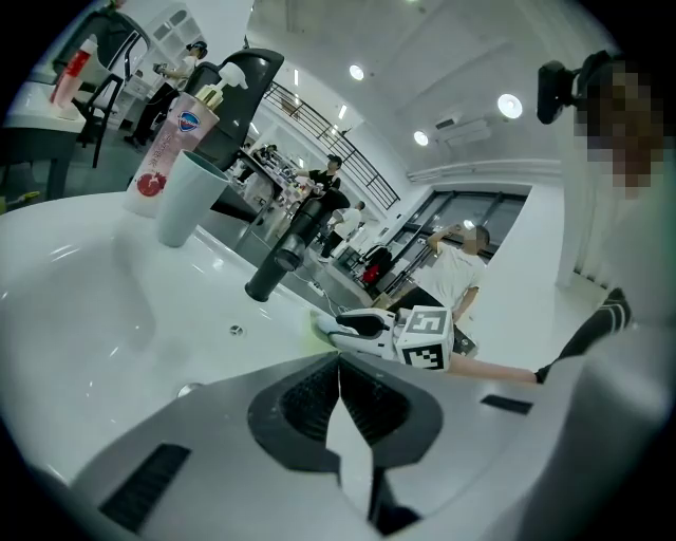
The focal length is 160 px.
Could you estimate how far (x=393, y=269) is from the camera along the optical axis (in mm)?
4381

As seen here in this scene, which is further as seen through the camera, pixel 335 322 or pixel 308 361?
pixel 335 322

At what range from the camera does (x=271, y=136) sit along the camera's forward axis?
170.73 inches

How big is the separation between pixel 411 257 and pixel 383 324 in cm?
436.8

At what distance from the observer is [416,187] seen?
526.7cm

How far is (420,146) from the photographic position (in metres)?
4.10

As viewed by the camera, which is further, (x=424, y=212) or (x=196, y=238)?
(x=424, y=212)

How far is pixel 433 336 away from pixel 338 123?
678.9 cm

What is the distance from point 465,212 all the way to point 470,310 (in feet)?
9.62

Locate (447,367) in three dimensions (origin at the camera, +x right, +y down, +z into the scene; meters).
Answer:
(0.152, 0.132, 0.175)

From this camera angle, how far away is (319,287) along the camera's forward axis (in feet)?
6.65

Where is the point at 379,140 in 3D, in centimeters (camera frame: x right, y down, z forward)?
(151.1, -474.0, 466.0)

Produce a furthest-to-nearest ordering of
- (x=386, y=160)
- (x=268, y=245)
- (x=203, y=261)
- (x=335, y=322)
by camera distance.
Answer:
1. (x=386, y=160)
2. (x=268, y=245)
3. (x=335, y=322)
4. (x=203, y=261)

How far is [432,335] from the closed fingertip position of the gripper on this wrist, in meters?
0.13

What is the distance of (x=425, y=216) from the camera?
467.8 cm

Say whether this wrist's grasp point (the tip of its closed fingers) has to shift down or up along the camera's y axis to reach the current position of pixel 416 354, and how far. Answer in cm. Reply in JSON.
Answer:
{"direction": "down", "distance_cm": 5.6}

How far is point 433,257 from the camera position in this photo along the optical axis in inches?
140.07

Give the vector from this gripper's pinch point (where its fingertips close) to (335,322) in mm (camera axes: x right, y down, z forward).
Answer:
(-12, 42, 180)

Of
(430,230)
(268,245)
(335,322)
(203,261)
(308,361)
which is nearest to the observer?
(308,361)

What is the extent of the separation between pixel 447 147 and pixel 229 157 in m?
5.81

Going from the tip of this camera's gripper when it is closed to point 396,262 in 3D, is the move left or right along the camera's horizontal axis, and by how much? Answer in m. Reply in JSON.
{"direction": "right", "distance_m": 1.721}

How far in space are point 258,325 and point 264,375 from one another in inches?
6.47

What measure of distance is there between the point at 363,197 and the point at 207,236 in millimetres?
5982

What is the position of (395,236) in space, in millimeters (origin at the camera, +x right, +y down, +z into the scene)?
(2004, -1237, 5256)

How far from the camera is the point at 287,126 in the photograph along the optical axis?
165.40 inches

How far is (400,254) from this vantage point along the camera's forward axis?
177.93 inches

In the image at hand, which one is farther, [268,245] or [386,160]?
[386,160]
